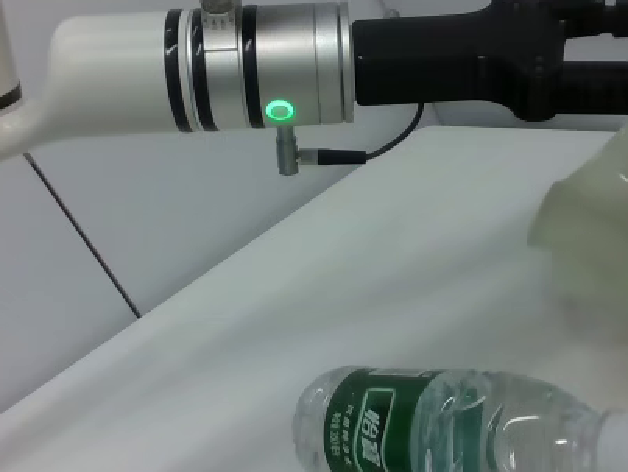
camera depth of the point at (x=314, y=55):
0.408 m
camera depth of the point at (x=332, y=84):
0.412 m
camera depth of the point at (x=376, y=309):
0.642 m
camera depth of the point at (x=376, y=452):
0.397 m
camera depth of the point at (x=544, y=66):
0.399 m
